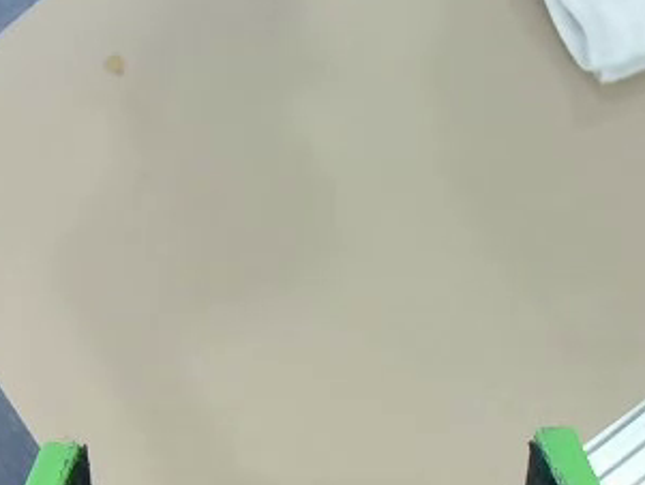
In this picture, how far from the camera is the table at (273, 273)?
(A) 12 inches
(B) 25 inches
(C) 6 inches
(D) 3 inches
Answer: B
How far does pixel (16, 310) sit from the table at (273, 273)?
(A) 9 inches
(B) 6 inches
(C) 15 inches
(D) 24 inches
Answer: A
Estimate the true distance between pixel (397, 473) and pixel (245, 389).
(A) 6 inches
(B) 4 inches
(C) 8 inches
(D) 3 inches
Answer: A
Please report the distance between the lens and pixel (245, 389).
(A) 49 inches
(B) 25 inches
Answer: B
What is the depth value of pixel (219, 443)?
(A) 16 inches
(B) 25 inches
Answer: B
